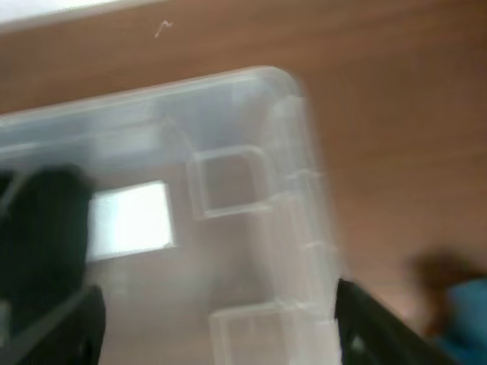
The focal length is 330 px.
The straight-line distance between the gripper tips and the black garment at pixel (23,229) is 28.3 centimeters.
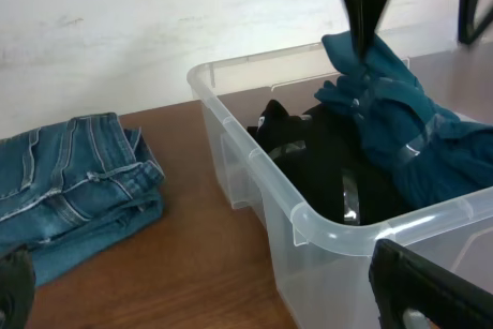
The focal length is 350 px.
The straight-line distance between the gripper tips and the teal garment at pixel (447,156) is 27.7 centimeters.
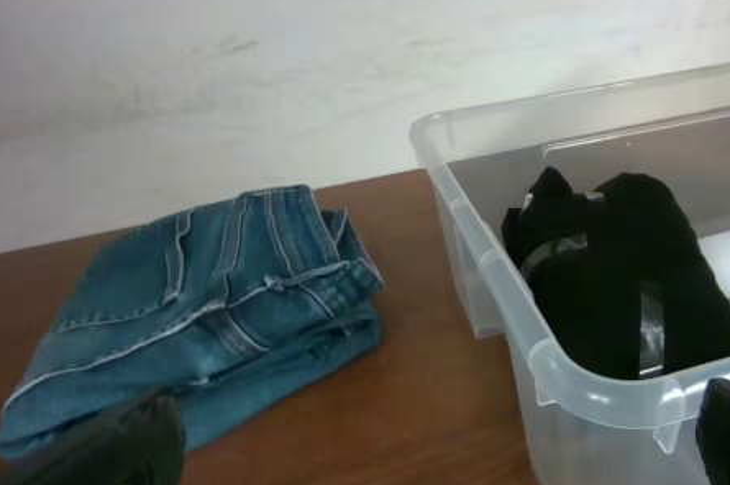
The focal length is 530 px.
The straight-line distance between the gripper tips and the black garment at pixel (634,223) is 27.7 centimeters.
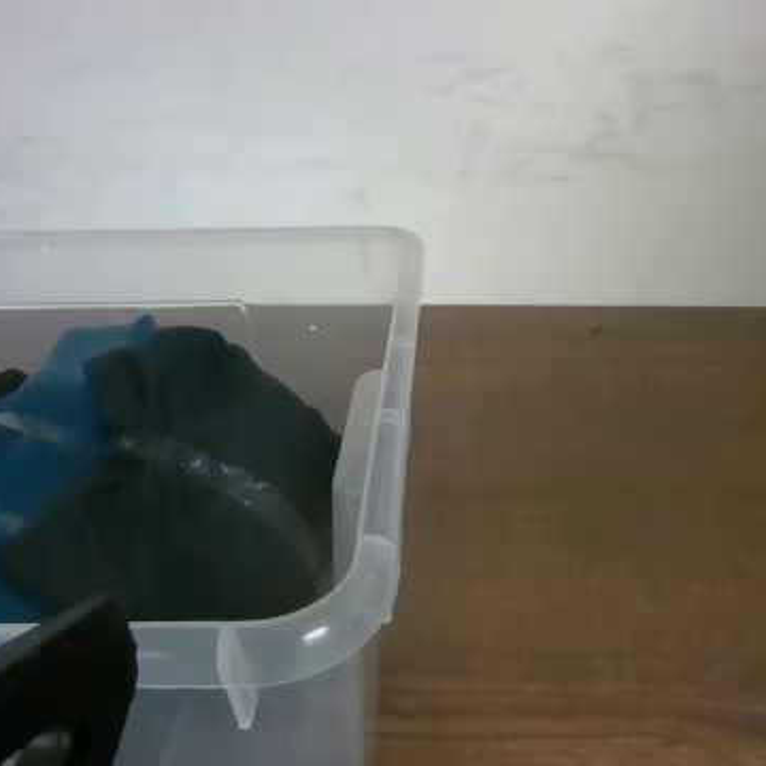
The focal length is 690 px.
The straight-line distance between the gripper tips and the black garment at pixel (175,533) is 18.7 centimeters.
